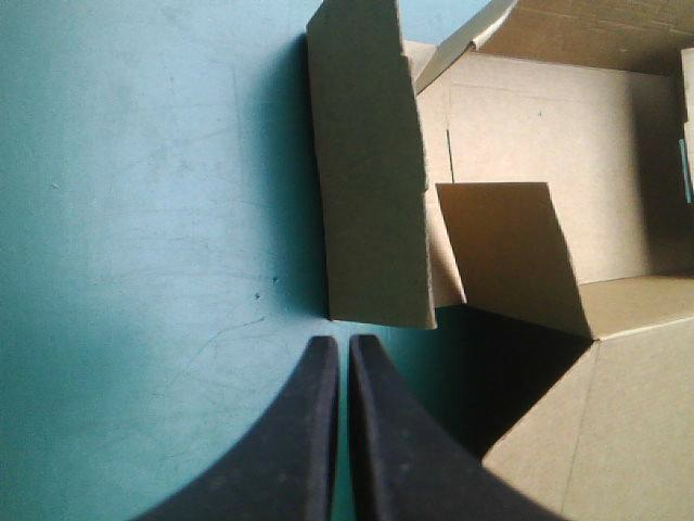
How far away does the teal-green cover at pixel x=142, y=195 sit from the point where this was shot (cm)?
27.2
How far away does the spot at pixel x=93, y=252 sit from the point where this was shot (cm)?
26.0
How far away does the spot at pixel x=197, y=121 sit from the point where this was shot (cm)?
28.8
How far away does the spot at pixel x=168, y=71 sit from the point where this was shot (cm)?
28.3
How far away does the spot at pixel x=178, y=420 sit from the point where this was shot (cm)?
27.2
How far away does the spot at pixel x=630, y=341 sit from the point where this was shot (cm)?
26.1
